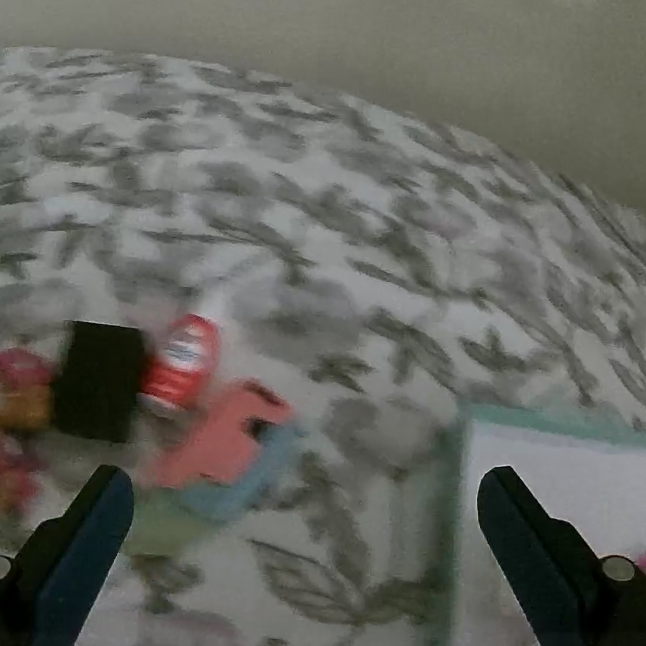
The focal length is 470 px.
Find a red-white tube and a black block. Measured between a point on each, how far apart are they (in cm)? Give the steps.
Red-white tube: at (186, 365), depth ~ 22.5 cm
Black block: at (95, 391), depth ~ 20.1 cm
Gap across the image ~ 4.0 cm
Depth gap = 22.5 - 20.1 = 2.4 cm
Straight-line distance = sqrt(gap across the image**2 + depth gap**2) = sqrt(4.0**2 + 2.4**2) = 4.7 cm
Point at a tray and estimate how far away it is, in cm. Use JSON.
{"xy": [612, 487], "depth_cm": 24.8}
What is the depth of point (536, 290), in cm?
32.4
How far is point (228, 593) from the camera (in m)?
0.19
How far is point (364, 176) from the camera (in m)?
0.35
